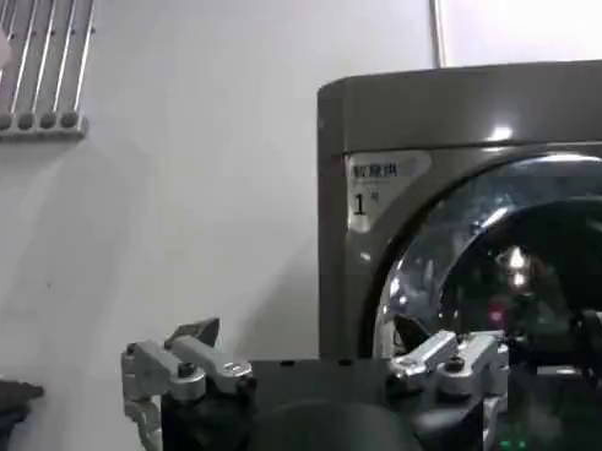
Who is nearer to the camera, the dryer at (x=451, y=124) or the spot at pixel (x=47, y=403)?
The dryer at (x=451, y=124), by the look of it.

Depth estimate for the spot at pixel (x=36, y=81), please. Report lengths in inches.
It's roughly 71.4in from the lens.

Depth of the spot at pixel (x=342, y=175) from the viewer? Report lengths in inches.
Around 25.4in.

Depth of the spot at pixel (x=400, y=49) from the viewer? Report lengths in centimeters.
162.9cm, roughly.

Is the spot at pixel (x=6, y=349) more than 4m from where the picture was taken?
no

